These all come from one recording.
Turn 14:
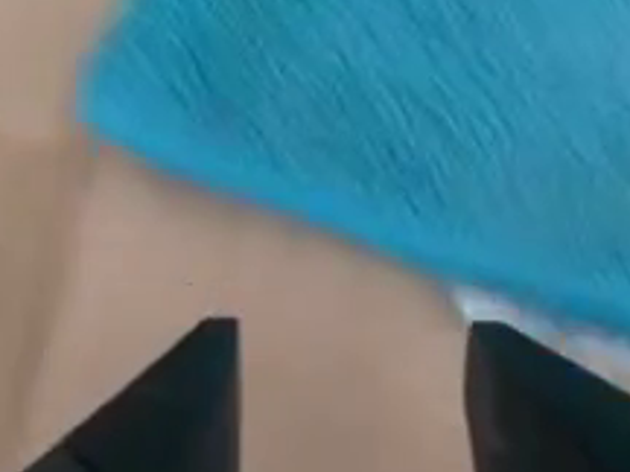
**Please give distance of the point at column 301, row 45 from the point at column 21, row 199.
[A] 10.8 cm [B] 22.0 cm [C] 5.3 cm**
[C] 5.3 cm

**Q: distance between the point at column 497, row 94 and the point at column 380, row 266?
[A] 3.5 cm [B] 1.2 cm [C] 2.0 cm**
[A] 3.5 cm

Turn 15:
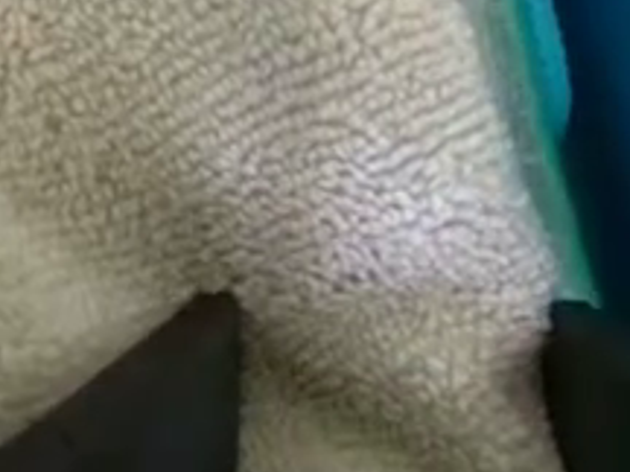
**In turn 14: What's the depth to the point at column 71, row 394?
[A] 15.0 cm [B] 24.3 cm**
[A] 15.0 cm

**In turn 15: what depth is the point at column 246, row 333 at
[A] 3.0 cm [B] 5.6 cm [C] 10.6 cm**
[C] 10.6 cm

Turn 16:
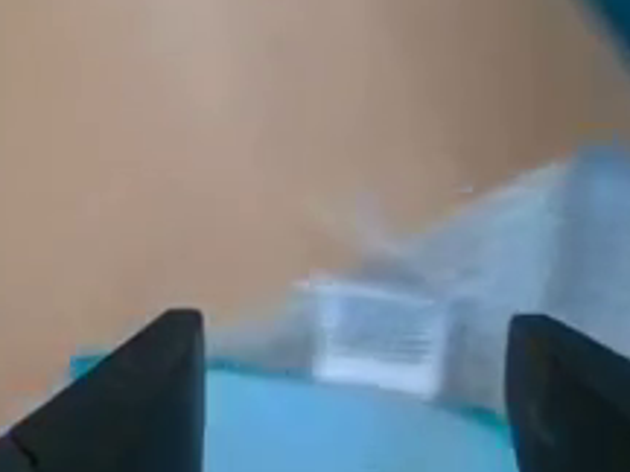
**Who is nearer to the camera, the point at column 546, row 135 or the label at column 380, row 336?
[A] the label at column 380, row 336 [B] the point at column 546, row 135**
[A] the label at column 380, row 336

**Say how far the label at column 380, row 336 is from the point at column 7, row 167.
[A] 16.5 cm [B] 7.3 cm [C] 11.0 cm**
[C] 11.0 cm

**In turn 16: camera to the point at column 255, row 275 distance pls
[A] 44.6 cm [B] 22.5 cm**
[B] 22.5 cm

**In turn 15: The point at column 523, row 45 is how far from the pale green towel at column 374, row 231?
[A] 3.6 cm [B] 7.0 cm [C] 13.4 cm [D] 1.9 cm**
[A] 3.6 cm

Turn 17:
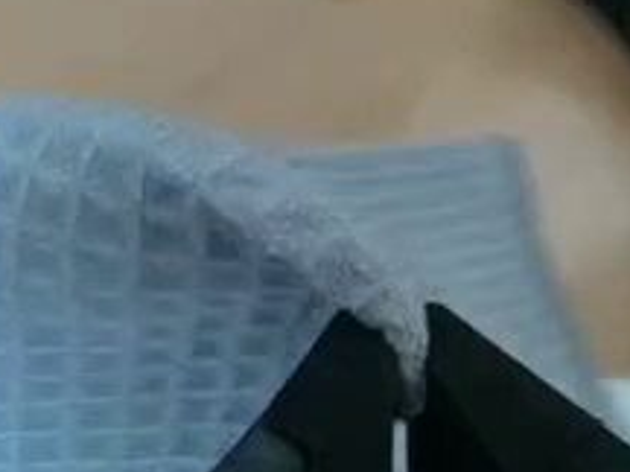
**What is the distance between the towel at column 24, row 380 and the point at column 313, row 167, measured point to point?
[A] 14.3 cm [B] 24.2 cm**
[A] 14.3 cm

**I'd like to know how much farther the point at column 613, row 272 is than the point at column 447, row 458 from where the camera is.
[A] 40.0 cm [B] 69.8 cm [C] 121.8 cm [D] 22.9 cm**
[D] 22.9 cm

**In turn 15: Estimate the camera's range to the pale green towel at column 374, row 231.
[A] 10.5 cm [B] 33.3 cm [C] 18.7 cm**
[A] 10.5 cm

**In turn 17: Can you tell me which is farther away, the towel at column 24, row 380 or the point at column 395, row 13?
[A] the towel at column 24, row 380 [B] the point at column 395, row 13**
[B] the point at column 395, row 13

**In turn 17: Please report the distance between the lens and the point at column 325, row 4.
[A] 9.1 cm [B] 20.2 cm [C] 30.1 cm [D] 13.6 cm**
[C] 30.1 cm

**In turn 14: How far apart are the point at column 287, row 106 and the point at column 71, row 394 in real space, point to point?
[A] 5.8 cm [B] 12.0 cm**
[A] 5.8 cm

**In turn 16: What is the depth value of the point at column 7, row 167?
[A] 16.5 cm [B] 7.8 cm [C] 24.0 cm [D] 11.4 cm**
[C] 24.0 cm

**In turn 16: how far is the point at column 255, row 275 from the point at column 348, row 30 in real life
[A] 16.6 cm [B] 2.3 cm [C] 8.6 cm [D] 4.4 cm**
[C] 8.6 cm

